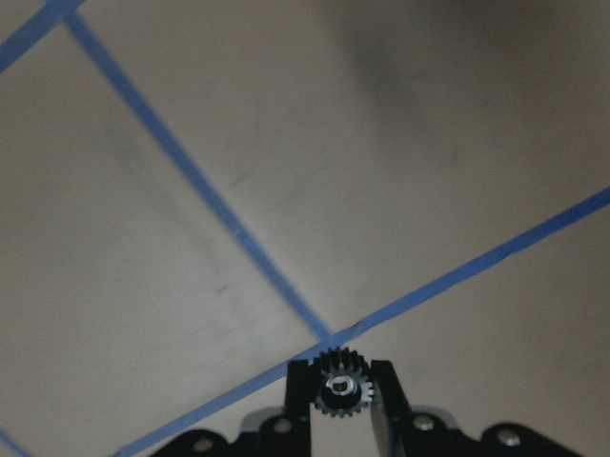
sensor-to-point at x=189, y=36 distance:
221 millimetres
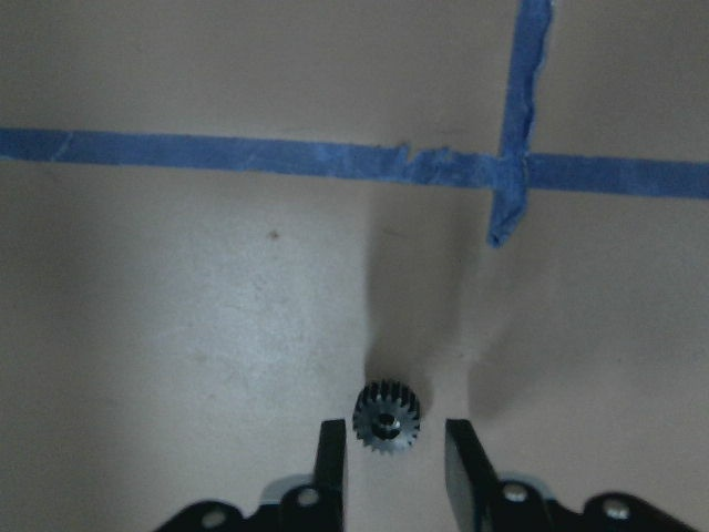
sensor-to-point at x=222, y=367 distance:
177 millimetres
